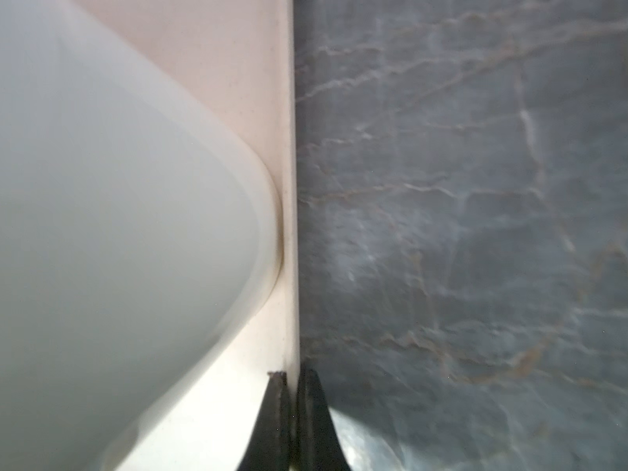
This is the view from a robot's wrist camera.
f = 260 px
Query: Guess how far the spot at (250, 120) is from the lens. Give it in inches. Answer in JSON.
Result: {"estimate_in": 3.7}
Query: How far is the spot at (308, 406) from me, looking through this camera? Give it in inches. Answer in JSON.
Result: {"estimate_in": 2.9}
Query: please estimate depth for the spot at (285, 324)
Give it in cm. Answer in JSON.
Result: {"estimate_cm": 9.8}
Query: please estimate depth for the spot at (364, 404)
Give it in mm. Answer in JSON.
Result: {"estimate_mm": 94}
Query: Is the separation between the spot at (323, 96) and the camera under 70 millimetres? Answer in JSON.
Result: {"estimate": false}
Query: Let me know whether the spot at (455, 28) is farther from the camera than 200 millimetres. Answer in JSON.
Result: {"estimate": false}
